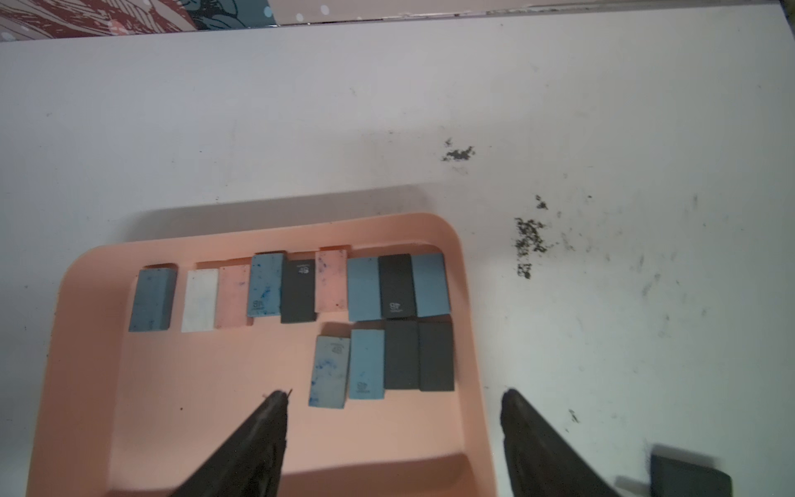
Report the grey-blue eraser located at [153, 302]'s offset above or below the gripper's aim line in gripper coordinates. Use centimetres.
4.3 down
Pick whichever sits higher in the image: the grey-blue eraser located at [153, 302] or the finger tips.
The grey-blue eraser located at [153, 302].
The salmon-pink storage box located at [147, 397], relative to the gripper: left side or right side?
left
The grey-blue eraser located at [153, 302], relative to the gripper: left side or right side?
left
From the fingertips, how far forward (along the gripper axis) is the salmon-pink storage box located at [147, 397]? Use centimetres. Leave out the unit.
7.4
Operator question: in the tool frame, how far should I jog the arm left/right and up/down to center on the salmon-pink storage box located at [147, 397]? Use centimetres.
18.5 to the left, 9.8 down
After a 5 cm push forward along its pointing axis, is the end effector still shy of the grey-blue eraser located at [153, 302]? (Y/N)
Y.
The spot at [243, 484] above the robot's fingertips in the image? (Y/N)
N.
